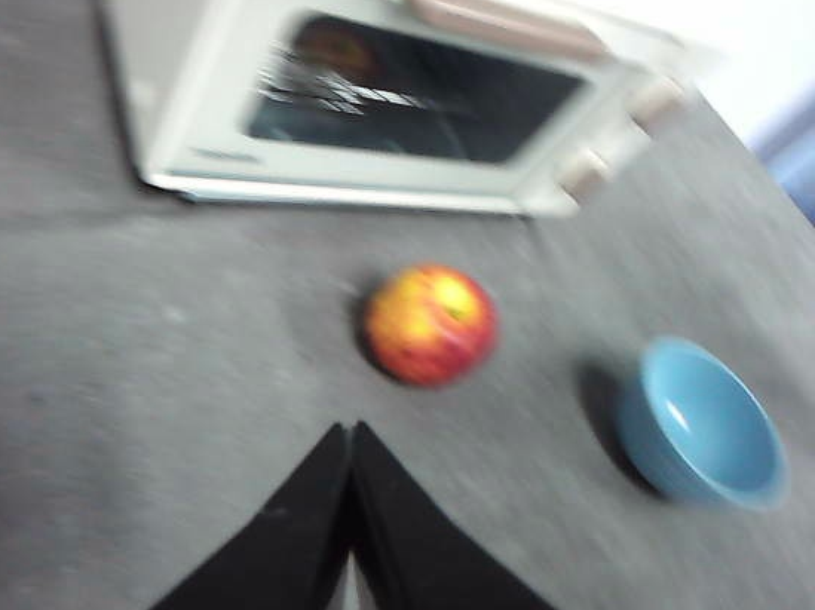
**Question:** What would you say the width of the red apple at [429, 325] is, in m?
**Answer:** roughly 0.079 meters

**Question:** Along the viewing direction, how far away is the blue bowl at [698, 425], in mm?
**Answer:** Estimated at 516 millimeters.

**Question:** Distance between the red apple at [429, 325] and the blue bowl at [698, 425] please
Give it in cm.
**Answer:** approx 26.6 centimeters

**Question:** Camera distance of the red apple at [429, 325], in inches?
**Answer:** Around 15.4 inches.

